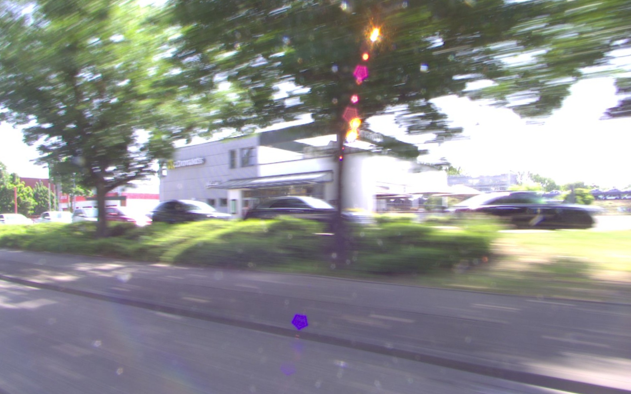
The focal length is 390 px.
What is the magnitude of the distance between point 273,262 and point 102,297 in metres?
3.93

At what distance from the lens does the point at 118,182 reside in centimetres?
1721

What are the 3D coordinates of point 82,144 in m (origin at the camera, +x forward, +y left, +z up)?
(14.86, 8.65, 1.87)

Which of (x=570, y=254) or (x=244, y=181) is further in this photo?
(x=244, y=181)

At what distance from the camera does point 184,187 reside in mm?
40572

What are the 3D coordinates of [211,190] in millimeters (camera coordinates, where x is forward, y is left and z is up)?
(37994, 9995, 572)

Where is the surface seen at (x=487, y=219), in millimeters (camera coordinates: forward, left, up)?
(11490, -5075, -637)

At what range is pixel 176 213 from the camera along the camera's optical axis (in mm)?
17912

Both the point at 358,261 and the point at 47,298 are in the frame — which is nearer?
the point at 47,298

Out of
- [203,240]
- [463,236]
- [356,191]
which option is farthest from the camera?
[356,191]

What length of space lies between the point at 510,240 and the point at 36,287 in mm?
12422

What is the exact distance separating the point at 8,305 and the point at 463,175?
62.7m

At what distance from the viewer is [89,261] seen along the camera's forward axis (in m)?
12.5

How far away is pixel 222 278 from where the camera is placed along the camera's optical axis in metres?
8.79

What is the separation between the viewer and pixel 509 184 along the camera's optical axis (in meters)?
58.5

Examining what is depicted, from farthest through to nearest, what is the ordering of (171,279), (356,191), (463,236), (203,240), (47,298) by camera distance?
1. (356,191)
2. (203,240)
3. (463,236)
4. (171,279)
5. (47,298)

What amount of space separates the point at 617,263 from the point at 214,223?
11818 millimetres

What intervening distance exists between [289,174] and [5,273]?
22.6 meters

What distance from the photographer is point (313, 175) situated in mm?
30883

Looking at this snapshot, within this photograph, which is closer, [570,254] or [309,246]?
[570,254]

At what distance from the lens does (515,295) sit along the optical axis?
6.46 meters

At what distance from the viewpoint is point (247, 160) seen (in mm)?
36397

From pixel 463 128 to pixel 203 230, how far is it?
28.4 feet
